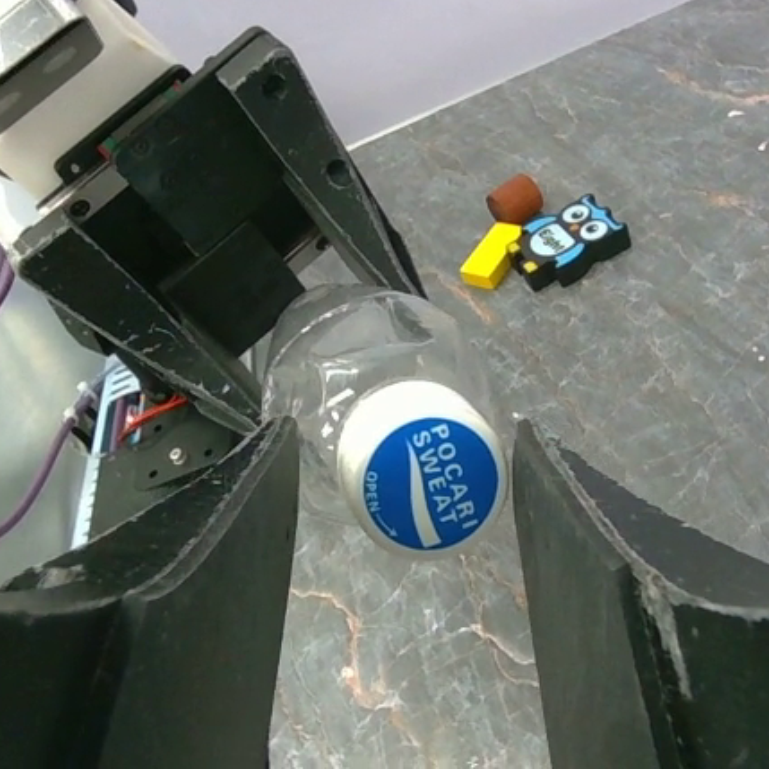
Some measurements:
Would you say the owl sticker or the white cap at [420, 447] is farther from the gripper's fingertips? the owl sticker
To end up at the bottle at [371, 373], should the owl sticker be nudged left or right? left
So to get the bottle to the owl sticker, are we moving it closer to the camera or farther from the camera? farther
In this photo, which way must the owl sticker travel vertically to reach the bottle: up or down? down
